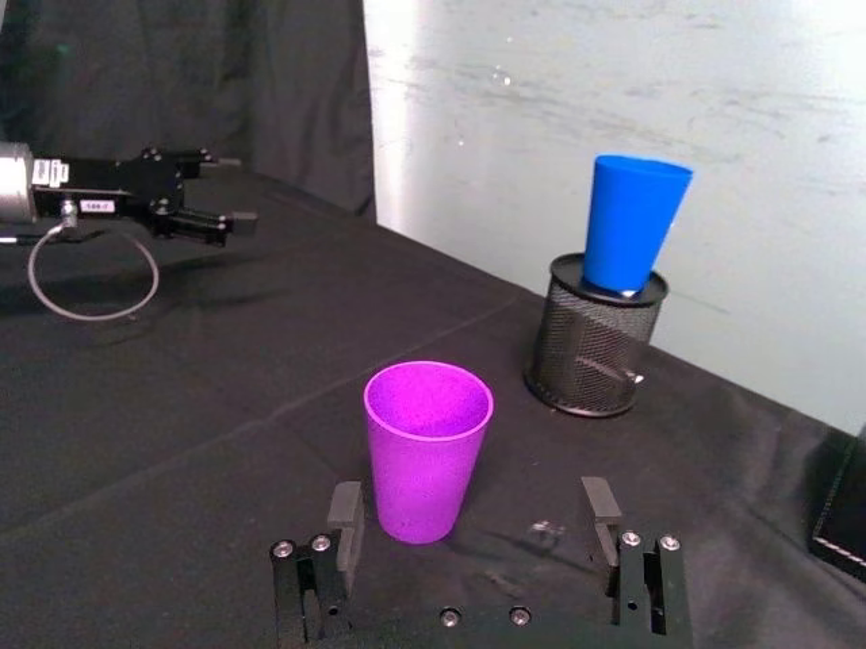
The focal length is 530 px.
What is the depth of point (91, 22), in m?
0.708
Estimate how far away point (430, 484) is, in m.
0.252
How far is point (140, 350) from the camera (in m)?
0.414
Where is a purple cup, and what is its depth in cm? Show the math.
Position in the image: (428, 406)
Opposite edges: (428, 361), (428, 542)
Apparent size = 542 - 361 = 181 px
Physical size: about 9.6 cm
Depth = focal length * physical size / apparent size = 530 * 9.6 / 181 = 28.1 cm
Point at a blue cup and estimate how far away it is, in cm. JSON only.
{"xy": [639, 192], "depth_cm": 32.6}
